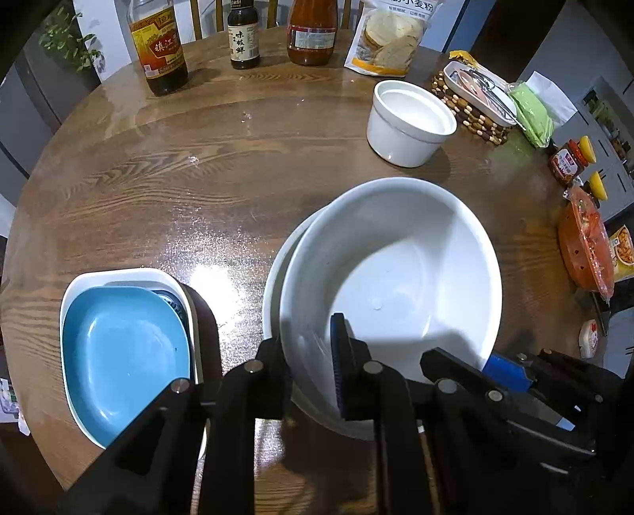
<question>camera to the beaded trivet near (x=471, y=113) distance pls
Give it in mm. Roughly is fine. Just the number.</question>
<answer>262</answer>
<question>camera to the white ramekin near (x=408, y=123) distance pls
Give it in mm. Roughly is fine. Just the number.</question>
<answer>165</answer>
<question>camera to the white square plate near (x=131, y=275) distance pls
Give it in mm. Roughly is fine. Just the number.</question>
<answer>134</answer>
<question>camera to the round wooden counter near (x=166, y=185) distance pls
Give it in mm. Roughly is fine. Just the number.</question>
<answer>192</answer>
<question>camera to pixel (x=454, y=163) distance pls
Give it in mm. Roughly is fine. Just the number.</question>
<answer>244</answer>
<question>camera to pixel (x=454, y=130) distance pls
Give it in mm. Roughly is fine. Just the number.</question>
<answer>172</answer>
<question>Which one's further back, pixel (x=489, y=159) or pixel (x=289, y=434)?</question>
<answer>pixel (x=489, y=159)</answer>
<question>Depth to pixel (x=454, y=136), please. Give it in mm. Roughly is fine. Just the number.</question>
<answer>264</answer>
